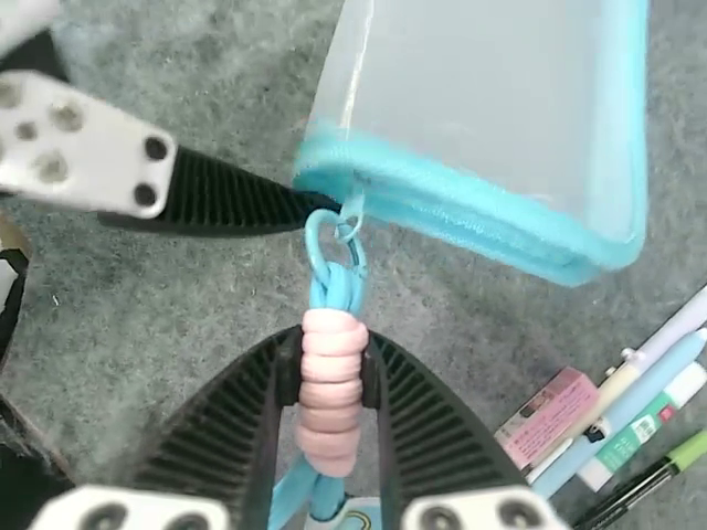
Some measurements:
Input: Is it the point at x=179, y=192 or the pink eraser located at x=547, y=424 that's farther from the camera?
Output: I'd go with the pink eraser located at x=547, y=424.
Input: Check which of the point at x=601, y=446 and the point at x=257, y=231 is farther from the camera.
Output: The point at x=601, y=446 is more distant.
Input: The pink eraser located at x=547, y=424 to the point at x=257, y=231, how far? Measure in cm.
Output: They're about 17.8 centimetres apart.
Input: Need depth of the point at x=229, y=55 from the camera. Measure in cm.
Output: 23.3 centimetres or so.
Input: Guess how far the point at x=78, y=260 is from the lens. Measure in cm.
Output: The point at x=78, y=260 sits about 23.1 centimetres away.
